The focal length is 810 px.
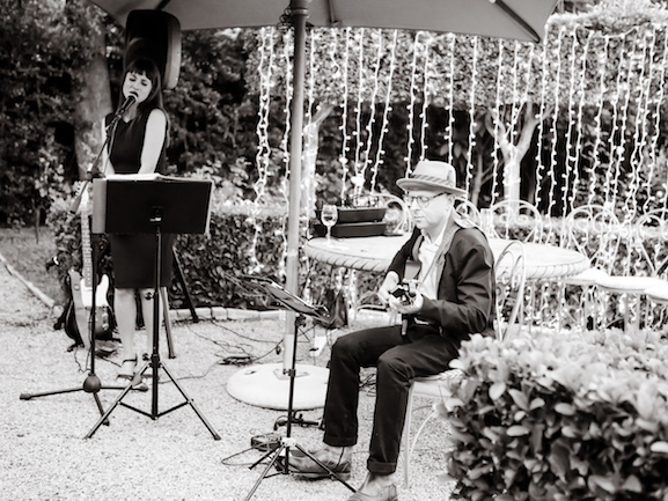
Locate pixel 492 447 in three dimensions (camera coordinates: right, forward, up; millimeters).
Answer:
(432, 2208, -536)

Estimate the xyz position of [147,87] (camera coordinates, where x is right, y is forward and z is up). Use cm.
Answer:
(-106, 462, 93)

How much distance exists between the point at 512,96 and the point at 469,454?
21.5 ft

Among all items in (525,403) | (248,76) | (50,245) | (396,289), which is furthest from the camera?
(50,245)

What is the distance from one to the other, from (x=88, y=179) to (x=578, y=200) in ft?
22.6

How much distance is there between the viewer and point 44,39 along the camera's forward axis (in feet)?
34.6

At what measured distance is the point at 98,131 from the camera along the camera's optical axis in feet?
37.5

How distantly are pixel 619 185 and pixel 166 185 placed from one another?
677cm

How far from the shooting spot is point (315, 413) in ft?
14.9

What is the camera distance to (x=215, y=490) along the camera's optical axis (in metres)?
3.39

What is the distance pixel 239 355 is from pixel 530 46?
4431 mm

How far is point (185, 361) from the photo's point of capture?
5.54m

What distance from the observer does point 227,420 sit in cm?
432

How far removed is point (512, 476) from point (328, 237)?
274cm

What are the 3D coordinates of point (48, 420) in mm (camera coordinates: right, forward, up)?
(-1472, 4175, -876)

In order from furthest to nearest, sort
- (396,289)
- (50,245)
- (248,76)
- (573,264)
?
(50,245), (248,76), (573,264), (396,289)

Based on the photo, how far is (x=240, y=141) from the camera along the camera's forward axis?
11315mm

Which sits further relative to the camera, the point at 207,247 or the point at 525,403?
the point at 207,247

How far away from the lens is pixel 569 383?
6.70 feet

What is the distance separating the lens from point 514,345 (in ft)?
7.71

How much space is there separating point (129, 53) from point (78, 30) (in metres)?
6.26

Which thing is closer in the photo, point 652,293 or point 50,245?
point 652,293

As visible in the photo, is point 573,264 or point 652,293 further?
point 652,293
